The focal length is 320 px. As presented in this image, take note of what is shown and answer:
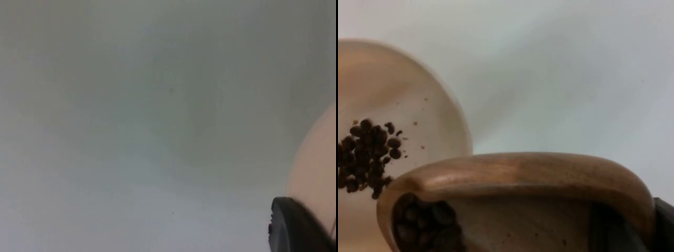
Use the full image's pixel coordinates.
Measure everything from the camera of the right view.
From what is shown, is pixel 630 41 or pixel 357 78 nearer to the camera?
pixel 357 78

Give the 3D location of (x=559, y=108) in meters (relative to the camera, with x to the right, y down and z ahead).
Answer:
(0.060, -0.030, 0.358)

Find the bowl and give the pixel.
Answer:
(416, 100)

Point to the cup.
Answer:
[522, 176]

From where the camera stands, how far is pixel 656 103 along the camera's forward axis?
0.37 meters

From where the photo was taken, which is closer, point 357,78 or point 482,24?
point 357,78

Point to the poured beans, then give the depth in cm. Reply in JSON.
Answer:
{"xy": [367, 155], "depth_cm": 29.1}

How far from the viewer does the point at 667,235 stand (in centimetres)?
9.6

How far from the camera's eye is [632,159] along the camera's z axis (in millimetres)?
364

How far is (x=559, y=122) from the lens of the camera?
35.8 centimetres

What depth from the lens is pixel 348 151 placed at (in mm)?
288

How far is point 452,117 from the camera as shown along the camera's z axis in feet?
1.10

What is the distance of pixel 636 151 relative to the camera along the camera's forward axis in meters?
0.36

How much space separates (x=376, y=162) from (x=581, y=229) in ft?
0.70

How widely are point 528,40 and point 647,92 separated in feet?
0.49

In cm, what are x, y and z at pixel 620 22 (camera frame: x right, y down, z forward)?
(13.1, -12.8, 36.8)

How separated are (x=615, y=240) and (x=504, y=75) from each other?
11.18 inches

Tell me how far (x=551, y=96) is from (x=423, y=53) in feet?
0.48

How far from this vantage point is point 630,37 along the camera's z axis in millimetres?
369
